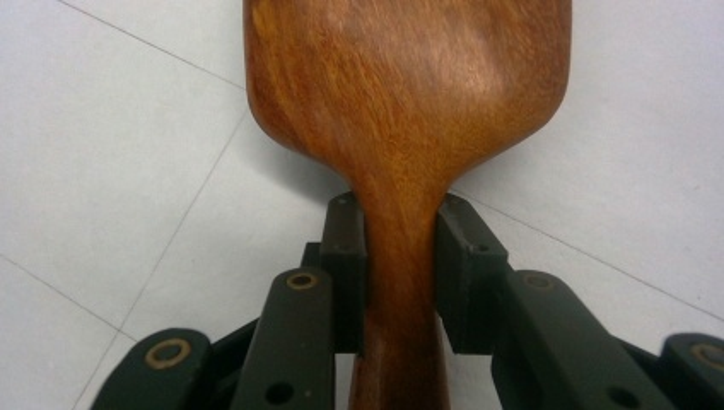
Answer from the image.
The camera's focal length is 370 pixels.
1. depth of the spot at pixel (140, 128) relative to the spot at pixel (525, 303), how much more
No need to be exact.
7 cm
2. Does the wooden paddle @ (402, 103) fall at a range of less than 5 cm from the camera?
no
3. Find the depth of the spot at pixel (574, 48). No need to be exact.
13 cm
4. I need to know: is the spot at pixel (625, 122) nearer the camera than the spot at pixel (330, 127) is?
no
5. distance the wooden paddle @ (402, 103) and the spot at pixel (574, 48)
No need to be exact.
9 cm
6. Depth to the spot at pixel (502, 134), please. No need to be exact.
8 cm
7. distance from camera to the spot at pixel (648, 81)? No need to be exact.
12 cm
